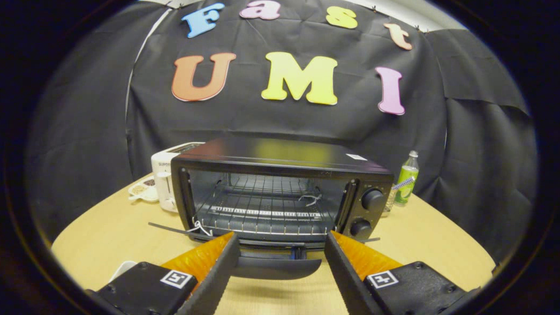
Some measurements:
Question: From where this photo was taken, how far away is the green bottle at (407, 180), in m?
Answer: 0.378 m

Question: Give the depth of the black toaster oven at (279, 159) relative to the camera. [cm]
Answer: 24.9 cm

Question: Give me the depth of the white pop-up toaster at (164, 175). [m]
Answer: 0.314 m

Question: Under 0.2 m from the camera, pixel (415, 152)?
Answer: nope

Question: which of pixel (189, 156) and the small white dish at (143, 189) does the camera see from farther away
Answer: the small white dish at (143, 189)

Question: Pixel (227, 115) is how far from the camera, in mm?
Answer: 714 mm

